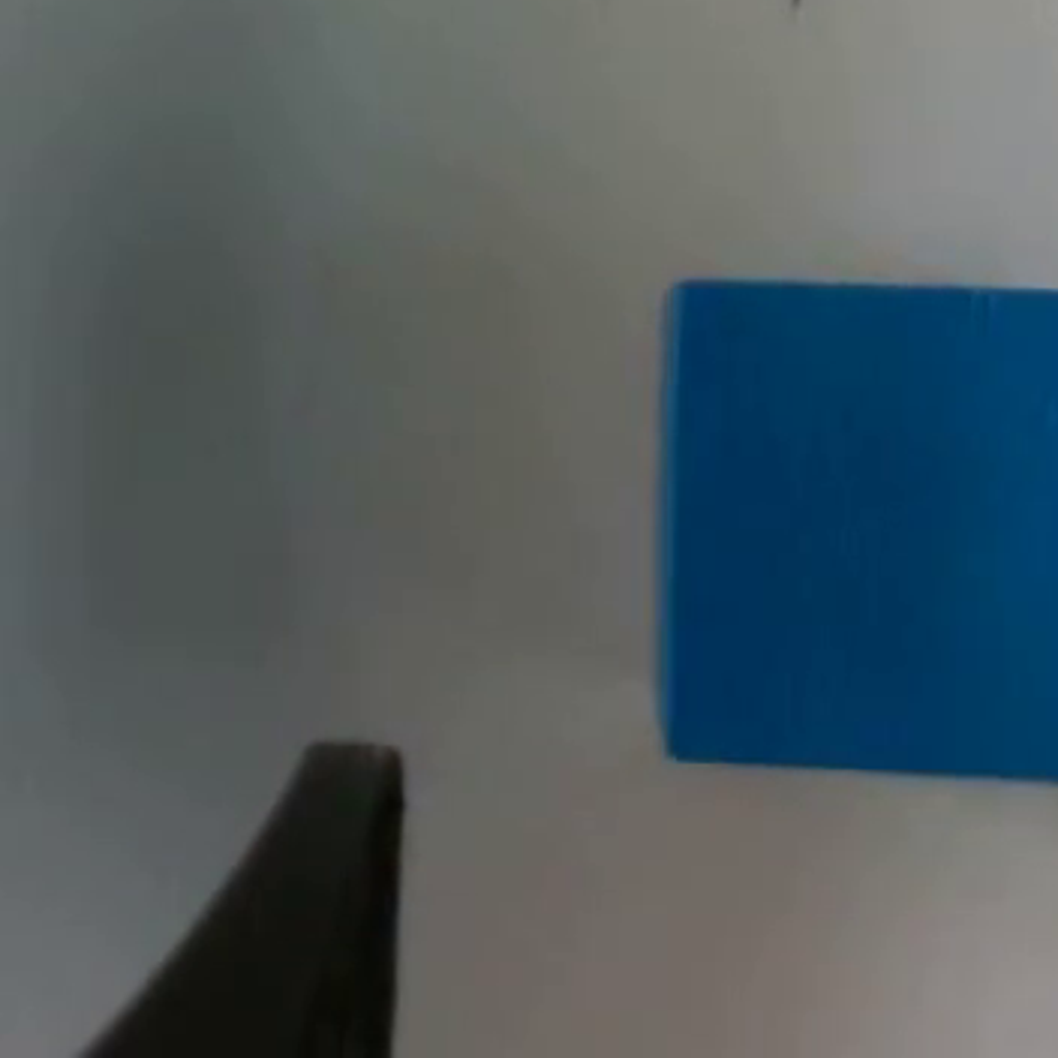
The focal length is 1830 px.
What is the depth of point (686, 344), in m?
0.19
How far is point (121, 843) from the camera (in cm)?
24.2
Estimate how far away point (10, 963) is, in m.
0.24
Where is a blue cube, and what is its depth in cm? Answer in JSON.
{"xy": [912, 470], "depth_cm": 18.7}
